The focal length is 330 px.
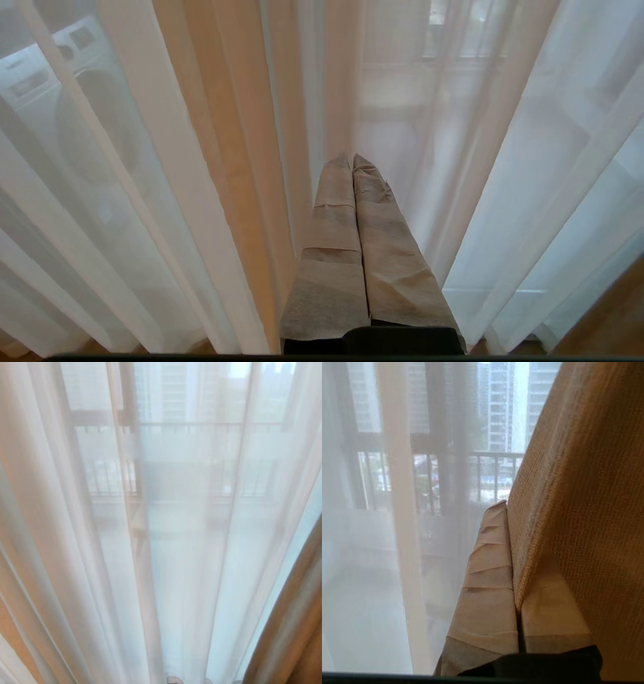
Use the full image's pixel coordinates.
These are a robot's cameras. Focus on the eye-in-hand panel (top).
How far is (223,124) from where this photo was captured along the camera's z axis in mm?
554

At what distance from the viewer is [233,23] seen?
465 mm

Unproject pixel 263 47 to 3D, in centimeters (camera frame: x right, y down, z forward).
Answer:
(-9.2, -21.0, 49.3)

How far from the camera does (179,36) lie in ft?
1.559

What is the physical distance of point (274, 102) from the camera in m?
0.554

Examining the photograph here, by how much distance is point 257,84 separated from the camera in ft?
1.710

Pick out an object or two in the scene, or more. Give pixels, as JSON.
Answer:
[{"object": "sheer curtain", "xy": [503, 176]}, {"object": "washing machine", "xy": [101, 110]}]

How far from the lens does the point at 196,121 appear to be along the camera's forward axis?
55.3cm

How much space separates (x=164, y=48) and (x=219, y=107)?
0.381 feet

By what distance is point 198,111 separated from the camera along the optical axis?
21.33 inches

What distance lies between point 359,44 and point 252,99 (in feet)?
0.628

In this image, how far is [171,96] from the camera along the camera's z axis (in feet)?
1.733

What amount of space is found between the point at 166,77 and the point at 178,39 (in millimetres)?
67

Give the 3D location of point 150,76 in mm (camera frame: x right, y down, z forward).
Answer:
(-273, -172, 509)

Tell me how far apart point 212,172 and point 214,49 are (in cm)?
22.3
